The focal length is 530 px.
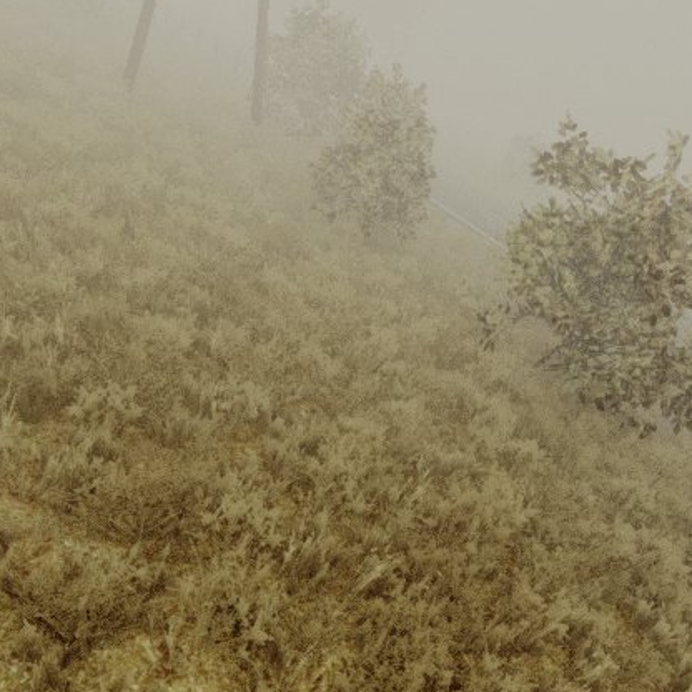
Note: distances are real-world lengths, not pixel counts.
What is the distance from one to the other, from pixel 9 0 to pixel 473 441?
793 inches

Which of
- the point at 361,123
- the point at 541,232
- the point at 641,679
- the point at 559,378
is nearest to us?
the point at 641,679

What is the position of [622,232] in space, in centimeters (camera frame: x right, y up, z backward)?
(306, 123, -586)

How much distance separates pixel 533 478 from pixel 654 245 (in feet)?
12.0

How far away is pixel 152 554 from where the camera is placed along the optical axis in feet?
11.7

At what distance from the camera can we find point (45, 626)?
2766mm

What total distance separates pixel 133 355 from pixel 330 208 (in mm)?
8456

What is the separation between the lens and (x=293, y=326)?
19.7 ft

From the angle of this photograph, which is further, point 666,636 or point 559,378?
point 559,378

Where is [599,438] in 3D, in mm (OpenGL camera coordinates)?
(3356, -1236, -6830)

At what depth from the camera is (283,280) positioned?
6879 millimetres

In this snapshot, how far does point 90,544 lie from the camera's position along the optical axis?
3485 mm

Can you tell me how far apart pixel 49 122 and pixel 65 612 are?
332 inches

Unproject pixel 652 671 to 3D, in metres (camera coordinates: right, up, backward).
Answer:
(2.33, -2.47, -3.79)

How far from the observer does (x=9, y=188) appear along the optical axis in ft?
21.4

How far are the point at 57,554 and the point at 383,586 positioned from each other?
2224 millimetres

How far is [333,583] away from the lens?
3752mm

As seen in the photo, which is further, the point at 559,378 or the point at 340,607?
the point at 559,378

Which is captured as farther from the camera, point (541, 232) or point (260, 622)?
point (541, 232)

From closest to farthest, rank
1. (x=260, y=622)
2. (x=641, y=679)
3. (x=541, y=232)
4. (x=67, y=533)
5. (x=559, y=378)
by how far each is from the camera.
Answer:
(x=260, y=622), (x=67, y=533), (x=641, y=679), (x=541, y=232), (x=559, y=378)

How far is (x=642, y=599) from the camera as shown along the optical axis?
449 centimetres

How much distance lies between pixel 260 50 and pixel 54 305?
12.2 metres

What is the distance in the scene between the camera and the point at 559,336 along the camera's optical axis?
8.82 m
